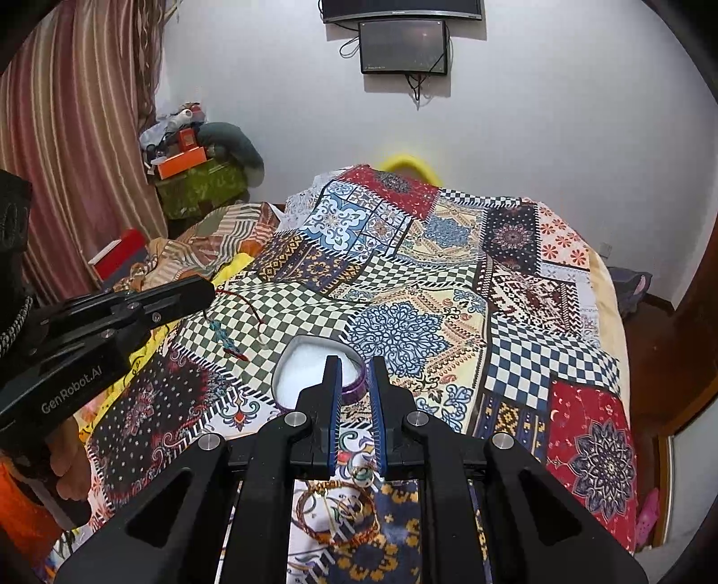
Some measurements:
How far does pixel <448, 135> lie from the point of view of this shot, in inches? 43.3 inches.
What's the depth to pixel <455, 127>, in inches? 41.7 inches.
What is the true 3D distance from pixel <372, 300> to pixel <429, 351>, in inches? 5.4 inches.
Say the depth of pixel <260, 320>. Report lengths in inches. 14.8 inches.
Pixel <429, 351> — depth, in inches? 12.0 inches.
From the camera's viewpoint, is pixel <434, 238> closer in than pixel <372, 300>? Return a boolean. False
